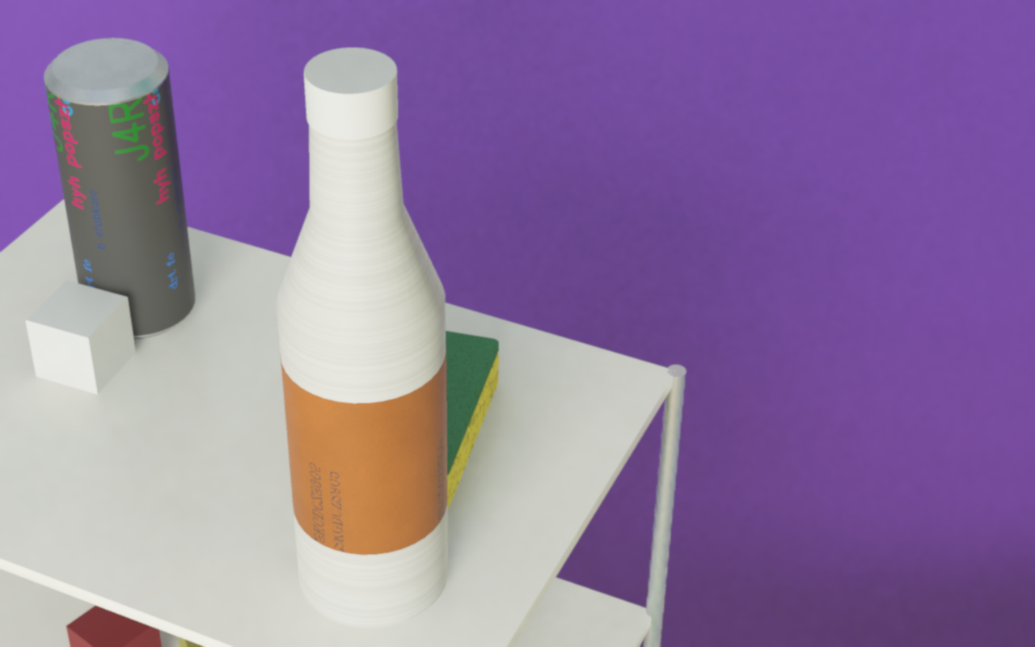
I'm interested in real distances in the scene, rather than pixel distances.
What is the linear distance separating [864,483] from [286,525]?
91.5cm

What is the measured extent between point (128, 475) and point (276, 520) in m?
0.071

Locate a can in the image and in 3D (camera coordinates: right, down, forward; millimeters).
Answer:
[123,178], at (-172, -63, 782)

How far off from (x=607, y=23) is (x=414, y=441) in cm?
67.2

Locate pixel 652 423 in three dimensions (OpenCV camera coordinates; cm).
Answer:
(11.3, 8.3, 150.1)

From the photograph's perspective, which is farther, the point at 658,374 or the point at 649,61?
the point at 649,61

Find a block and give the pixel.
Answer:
(81, 336)

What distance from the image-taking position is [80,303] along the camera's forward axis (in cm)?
80.9

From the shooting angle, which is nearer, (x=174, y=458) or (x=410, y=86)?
(x=174, y=458)

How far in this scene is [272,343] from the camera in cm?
84.1

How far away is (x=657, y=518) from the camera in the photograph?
0.882 metres

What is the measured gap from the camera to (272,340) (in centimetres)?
84.2

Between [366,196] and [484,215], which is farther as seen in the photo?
[484,215]

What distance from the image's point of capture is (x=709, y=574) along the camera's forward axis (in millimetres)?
1620

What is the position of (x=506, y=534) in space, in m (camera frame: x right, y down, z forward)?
(-0.005, 0.087, 0.743)

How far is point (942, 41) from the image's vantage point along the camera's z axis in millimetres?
1300

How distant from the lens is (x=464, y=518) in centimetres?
75.1

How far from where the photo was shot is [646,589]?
1624 mm

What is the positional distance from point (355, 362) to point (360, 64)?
0.104m
